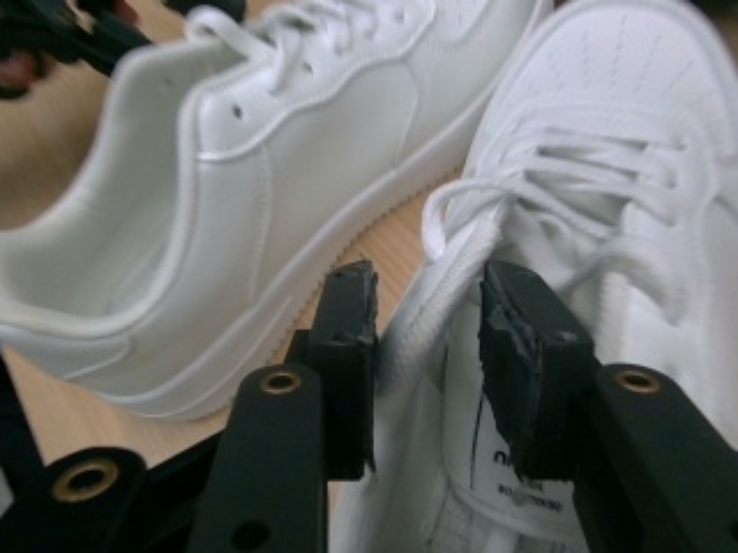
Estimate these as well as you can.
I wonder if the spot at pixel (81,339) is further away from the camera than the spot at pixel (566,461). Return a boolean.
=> true
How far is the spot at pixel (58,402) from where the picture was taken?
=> ~253 mm
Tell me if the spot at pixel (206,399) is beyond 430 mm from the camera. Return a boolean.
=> false
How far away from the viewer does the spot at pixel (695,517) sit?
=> ~47 mm
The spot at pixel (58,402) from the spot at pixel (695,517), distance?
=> ~279 mm
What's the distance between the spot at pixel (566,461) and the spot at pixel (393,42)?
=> ~157 mm
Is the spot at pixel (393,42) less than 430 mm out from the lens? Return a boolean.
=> true
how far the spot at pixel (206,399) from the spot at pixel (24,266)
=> ~80 mm
